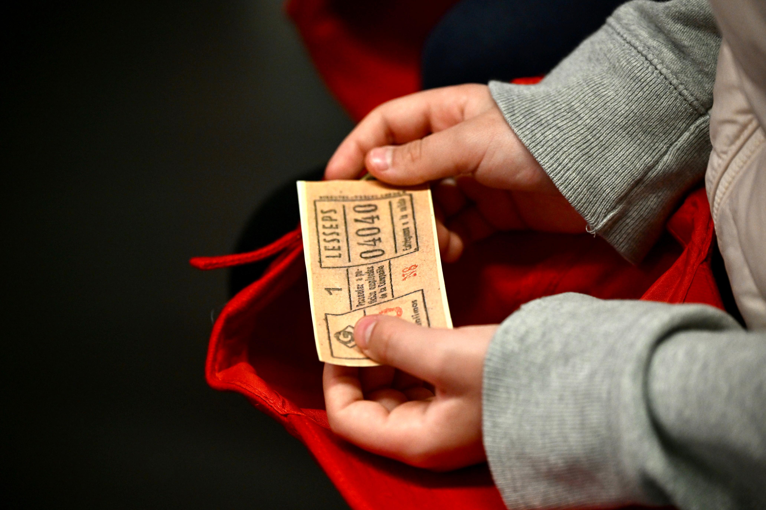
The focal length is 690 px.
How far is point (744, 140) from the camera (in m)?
0.250
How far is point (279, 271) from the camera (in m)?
0.284
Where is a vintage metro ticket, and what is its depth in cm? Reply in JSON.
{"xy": [368, 260], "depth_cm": 28.6}
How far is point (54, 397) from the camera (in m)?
0.416
